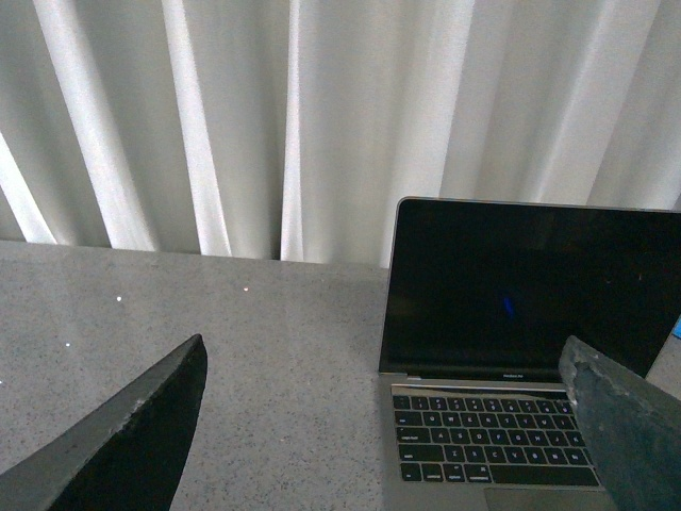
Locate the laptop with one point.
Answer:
(520, 286)

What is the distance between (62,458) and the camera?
0.204 ft

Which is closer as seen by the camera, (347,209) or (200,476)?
(200,476)

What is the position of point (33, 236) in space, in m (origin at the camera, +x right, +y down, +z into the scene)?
(-0.490, -0.041, 0.674)

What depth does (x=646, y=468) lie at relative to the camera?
0.245ft

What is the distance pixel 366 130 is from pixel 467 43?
0.540ft

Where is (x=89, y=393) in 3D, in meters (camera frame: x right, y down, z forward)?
(-0.256, 0.134, 0.432)

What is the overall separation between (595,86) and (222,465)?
56.8 cm

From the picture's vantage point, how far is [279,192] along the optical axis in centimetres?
63.7

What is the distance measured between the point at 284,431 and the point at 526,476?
8.68 inches

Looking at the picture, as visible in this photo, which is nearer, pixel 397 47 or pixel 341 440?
pixel 341 440

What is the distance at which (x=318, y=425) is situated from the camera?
1.357 feet

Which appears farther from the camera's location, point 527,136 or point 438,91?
point 527,136

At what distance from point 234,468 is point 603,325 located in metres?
0.383

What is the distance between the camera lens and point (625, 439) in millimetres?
79

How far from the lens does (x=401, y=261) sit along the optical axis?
0.397m

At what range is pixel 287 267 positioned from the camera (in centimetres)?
65.2

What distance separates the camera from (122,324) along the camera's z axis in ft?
1.725
